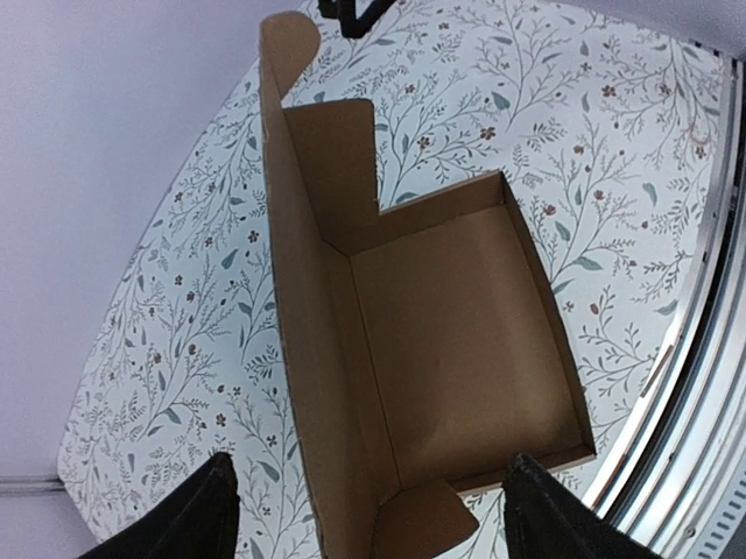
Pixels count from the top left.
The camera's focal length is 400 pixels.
Sideways, where's the cardboard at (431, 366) compared to the fingertips?
From here, 0.058m to the right.
Still short of the cardboard after the jaws advance 0.1m straight ahead?
Yes
